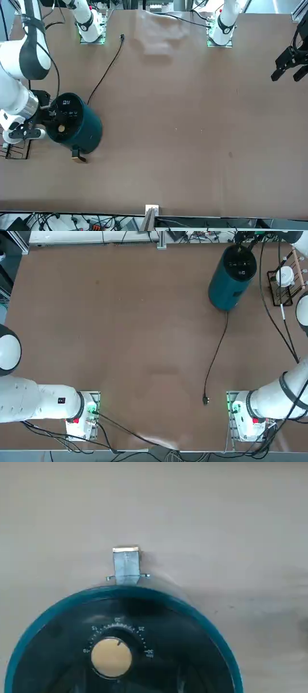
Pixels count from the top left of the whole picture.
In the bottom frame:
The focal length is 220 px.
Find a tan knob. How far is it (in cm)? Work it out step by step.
Position in the image: (111, 658)
Edge pixels: (100, 641), (123, 674)
Span in pixels = sqrt((123 - 100)**2 + (674 - 641)**2) = 40 px
Actual span ~ 3.0 cm
Depth = focal length * actual span / span in pixels = 220 * 3.0 / 40 = 16.5 cm
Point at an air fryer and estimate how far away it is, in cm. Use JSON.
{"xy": [202, 656], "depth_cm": 18.0}
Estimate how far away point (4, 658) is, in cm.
46.3
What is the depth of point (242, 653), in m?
0.445
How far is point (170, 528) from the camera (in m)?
0.420
